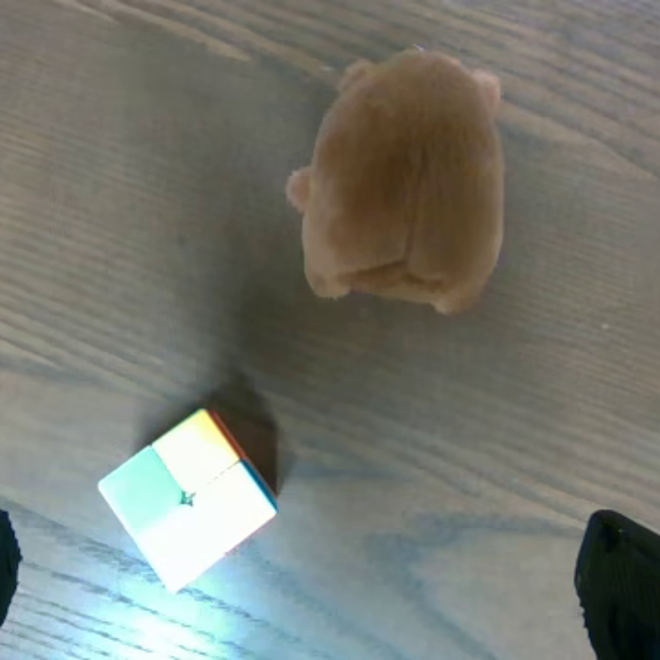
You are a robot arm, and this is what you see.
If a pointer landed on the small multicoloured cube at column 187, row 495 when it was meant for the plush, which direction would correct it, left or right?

right

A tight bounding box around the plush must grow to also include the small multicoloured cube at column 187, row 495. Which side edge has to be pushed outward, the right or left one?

left

